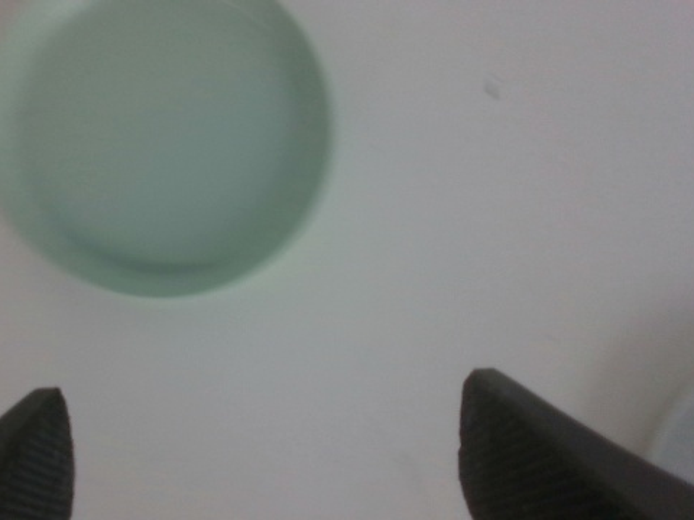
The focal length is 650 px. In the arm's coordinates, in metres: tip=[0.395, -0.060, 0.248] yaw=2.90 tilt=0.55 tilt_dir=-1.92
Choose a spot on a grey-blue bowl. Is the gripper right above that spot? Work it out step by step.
Grey-blue bowl: at (691, 425)
Going straight down, the gripper lands at: (238, 401)
Offset right in the image ≈ 0.229 m
Offset up in the image ≈ -0.019 m
Image right, in the arm's axes = (cos(yaw), sin(yaw)) = (cos(2.90), sin(2.90)) = (-0.971, 0.239)
Image up, in the arm's axes = (-sin(yaw), cos(yaw)) = (-0.239, -0.971)
Move = offset right · image right + offset up · image up = 0.229 · (-0.971, 0.239) + (-0.019) · (-0.239, -0.971) = (-0.218, 0.073) m
Goal = tip + move = (0.395, -0.060) + (-0.218, 0.073) = (0.177, 0.013) m
Distance to move = √((-0.218)² + 0.073²) = 0.230 m
Lined up (within 0.02 m)? 0.230 ≥ 0.02, so no
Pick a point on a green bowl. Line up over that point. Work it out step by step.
Green bowl: at (156, 145)
Going straight down, the gripper lands at: (238, 401)
Offset right in the image ≈ -0.041 m
Offset up in the image ≈ 0.140 m
Image right, in the arm's axes = (cos(yaw), sin(yaw)) = (cos(2.90), sin(2.90)) = (-0.971, 0.239)
Image up, in the arm's axes = (-sin(yaw), cos(yaw)) = (-0.239, -0.971)
Move = offset right · image right + offset up · image up = -0.041 · (-0.971, 0.239) + 0.140 · (-0.239, -0.971) = (0.006, -0.146) m
Goal = tip + move = (0.395, -0.060) + (0.006, -0.146) = (0.401, -0.206) m
Distance to move = √(0.006² + (-0.146)²) = 0.146 m
Already lined up (within 0.02 m)? 0.146 ≥ 0.02, so no
